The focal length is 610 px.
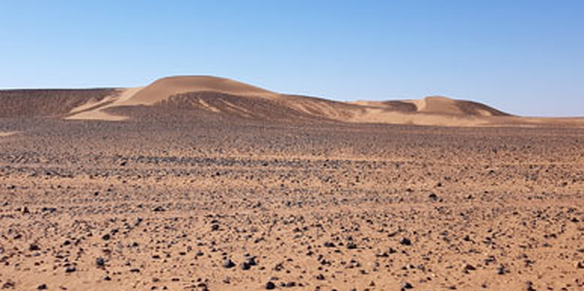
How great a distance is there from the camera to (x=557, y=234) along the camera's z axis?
8.86 m

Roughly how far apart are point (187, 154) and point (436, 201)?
10402 millimetres

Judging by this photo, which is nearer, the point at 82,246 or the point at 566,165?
the point at 82,246

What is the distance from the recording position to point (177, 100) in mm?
60763

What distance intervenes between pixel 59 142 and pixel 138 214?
1514cm

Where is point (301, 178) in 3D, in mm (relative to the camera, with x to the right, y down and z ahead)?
(209, 799, 14833)

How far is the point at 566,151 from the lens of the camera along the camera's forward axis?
23351 mm

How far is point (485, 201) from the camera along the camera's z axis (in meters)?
11.8

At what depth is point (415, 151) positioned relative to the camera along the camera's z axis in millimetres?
22644

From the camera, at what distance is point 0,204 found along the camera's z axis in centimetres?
1071

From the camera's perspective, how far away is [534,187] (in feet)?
45.0

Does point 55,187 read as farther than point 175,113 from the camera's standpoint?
No

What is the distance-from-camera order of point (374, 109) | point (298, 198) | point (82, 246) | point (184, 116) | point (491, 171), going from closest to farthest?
point (82, 246)
point (298, 198)
point (491, 171)
point (184, 116)
point (374, 109)

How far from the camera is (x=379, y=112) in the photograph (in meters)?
65.0

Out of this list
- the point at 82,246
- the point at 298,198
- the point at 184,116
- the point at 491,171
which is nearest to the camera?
the point at 82,246

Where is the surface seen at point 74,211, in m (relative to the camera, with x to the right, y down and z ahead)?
(-3.65, 1.12, 10.14)

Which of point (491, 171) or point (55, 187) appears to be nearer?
point (55, 187)

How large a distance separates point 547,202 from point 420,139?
17241mm

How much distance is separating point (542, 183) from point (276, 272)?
9.59 meters

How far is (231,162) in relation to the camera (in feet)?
58.6

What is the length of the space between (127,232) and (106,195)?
361 centimetres

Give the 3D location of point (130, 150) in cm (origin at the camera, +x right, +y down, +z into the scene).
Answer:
(-568, 16, 2133)

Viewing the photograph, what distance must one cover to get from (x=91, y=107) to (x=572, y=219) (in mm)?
61770
